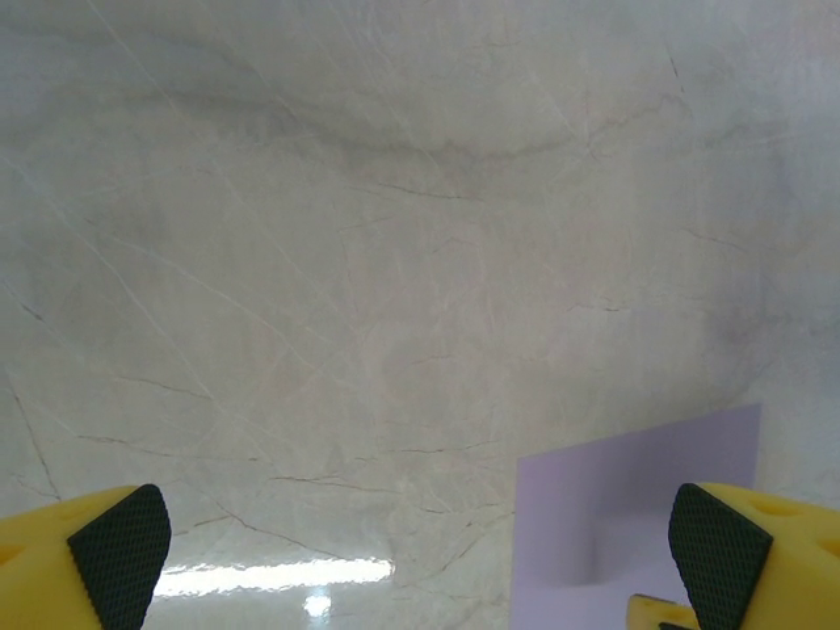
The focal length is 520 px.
> Tell me the sideways offset of the paper at column 630, row 505 relative to the end effector. Measure in cm.
10.7 cm right
> How far forward, along the gripper's axis, is the paper at column 630, row 505 from the tips of the jaws? Measure in cm.
11.7 cm
